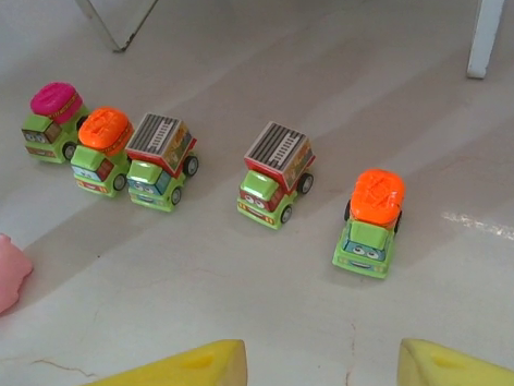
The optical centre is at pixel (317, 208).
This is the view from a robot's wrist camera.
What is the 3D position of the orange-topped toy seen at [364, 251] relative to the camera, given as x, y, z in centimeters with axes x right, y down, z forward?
(2.3, 2.1, 21.3)
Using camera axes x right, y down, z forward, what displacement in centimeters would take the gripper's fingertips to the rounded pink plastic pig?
(-18.0, 0.0, 14.5)
